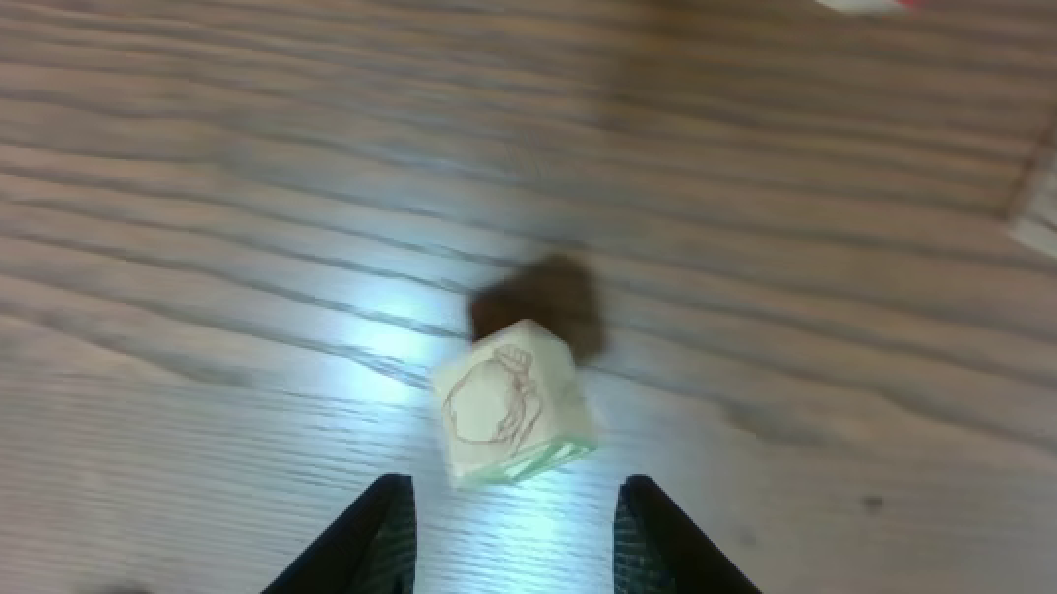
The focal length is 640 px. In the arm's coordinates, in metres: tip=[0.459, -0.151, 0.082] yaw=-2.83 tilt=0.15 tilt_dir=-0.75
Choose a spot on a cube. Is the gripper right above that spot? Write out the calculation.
Cube: pixel (518, 427)
Where the gripper would land: (529, 298)
Error right in the image ≈ 0.000 m
Error up in the image ≈ -0.019 m
Image right, in the arm's axes = (cos(yaw), sin(yaw)) = (cos(-2.83), sin(-2.83)) = (-0.952, -0.307)
Image up, in the arm's axes = (-sin(yaw), cos(yaw)) = (0.307, -0.952)
Move = error right × image right + error up × image up = 0.000 × (-0.952, -0.307) + (-0.019) × (0.307, -0.952) = (-0.006, 0.018) m
Target = tip + move = (0.459, -0.151) + (-0.006, 0.018) = (0.453, -0.133) m
Length of the move = √((-0.006)² + 0.018²) = 0.019 m
Lined up (within 0.02 m)? 0.019 < 0.02, so yes
